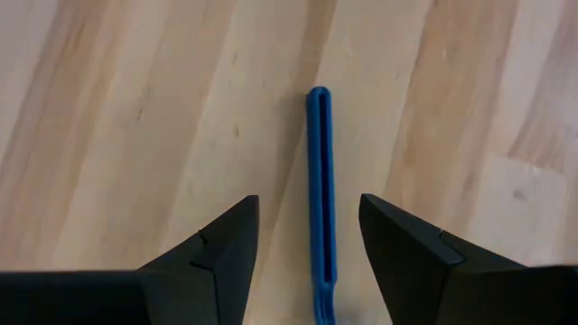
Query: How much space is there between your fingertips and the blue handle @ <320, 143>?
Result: approximately 1.0 inches
